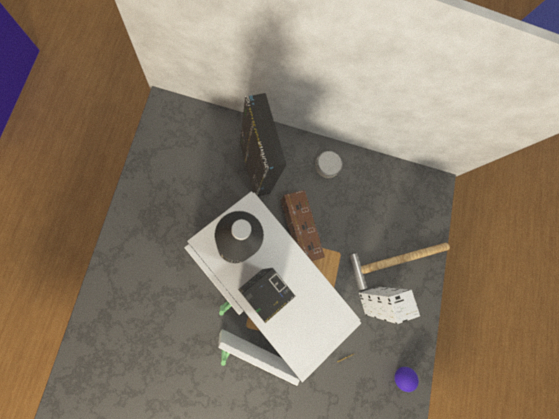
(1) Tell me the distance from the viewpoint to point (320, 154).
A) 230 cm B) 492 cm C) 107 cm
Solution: C
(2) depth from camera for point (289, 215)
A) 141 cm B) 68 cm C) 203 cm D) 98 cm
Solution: D
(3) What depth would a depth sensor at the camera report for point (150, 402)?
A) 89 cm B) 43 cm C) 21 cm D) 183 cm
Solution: A
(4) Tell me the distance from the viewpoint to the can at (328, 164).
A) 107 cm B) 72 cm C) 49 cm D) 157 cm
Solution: A
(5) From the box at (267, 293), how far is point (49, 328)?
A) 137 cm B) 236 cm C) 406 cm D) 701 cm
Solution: A
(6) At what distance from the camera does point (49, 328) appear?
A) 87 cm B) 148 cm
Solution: B
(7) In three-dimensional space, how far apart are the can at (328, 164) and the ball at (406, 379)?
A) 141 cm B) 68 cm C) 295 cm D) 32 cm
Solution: B
